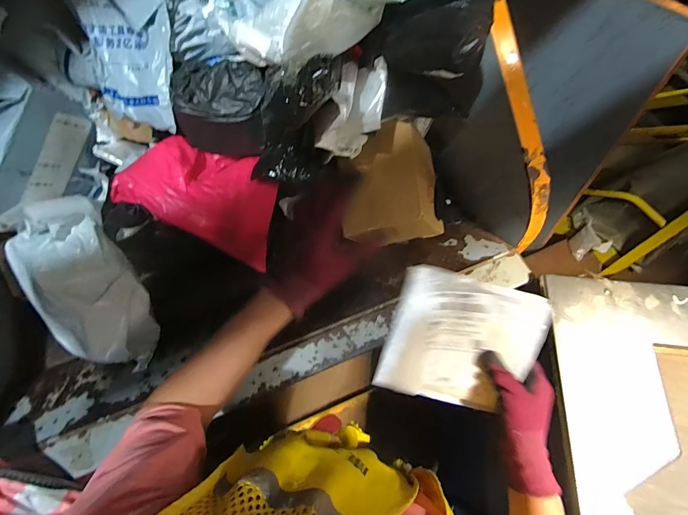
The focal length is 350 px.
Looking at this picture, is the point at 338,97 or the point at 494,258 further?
the point at 494,258

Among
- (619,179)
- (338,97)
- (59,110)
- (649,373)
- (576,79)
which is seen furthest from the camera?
(619,179)

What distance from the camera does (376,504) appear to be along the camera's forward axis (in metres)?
0.321

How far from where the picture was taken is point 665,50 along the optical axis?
94.7cm

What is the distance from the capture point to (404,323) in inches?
17.25

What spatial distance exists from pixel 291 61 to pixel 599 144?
1.215 metres

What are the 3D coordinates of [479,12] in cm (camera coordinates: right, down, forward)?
(16.3, -29.5, 42.2)

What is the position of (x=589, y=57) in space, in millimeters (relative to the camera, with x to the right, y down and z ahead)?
(786, -640, 1122)

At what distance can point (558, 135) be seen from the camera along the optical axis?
1.285 meters

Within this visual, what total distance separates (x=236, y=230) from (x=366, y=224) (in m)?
0.241

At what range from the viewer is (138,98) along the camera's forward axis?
52.8cm

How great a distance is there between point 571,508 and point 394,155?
0.609 metres

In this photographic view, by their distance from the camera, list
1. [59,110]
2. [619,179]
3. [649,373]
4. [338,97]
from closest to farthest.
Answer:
1. [338,97]
2. [649,373]
3. [59,110]
4. [619,179]

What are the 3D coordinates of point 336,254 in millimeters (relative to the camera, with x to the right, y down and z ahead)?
(-8, -4, 385)

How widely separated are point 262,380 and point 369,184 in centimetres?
40.3

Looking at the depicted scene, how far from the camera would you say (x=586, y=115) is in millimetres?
1185

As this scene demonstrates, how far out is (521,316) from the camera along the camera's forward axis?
1.367ft

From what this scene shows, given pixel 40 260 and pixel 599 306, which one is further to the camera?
pixel 599 306

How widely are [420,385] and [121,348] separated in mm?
494

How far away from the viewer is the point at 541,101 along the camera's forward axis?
4.245 ft

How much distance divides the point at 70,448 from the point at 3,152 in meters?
0.504

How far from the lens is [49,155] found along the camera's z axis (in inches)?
26.45

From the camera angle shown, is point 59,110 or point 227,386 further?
point 59,110
